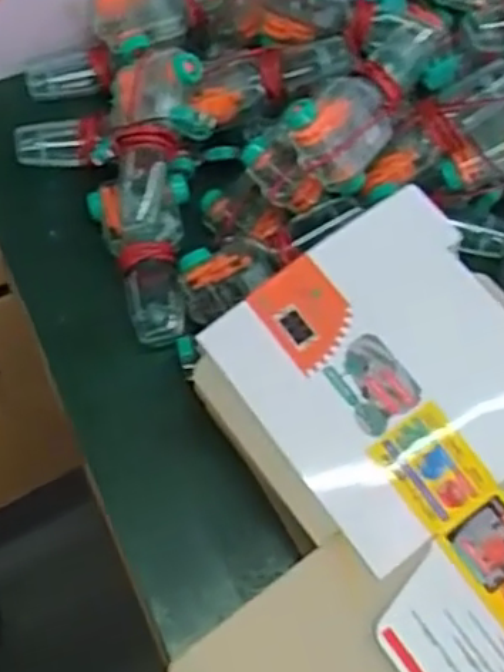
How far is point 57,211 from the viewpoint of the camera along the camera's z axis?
59.3 cm

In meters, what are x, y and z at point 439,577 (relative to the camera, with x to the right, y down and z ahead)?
(0.097, 0.124, 0.439)

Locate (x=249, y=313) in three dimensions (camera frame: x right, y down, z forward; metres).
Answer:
(-0.001, -0.013, 0.501)

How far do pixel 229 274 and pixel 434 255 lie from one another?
130 millimetres

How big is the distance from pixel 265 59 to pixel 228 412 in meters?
0.244

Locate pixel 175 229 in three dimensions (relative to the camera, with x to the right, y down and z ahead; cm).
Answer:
(-5.1, -7.1, 56.9)

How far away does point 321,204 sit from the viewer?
53.8 cm

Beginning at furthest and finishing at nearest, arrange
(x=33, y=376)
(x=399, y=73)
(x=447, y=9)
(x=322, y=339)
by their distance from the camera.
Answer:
(x=33, y=376) > (x=447, y=9) > (x=399, y=73) > (x=322, y=339)

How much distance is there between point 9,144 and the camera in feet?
1.995

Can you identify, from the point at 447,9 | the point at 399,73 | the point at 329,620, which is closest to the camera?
the point at 329,620

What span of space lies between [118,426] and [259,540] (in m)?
0.118

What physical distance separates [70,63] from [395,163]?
0.259m

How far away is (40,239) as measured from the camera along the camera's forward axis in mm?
591

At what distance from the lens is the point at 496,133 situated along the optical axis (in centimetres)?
55.4

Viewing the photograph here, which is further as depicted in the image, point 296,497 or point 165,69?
point 165,69

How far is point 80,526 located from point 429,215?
2.862 feet

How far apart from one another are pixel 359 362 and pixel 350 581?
11.7 centimetres

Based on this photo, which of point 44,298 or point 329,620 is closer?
point 329,620

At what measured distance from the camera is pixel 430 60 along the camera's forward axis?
533 mm

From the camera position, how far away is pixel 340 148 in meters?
0.519

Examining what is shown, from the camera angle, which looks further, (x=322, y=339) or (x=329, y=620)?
(x=322, y=339)

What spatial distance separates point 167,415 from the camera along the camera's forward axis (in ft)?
1.815

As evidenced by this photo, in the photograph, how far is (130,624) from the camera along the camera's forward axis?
1.175m
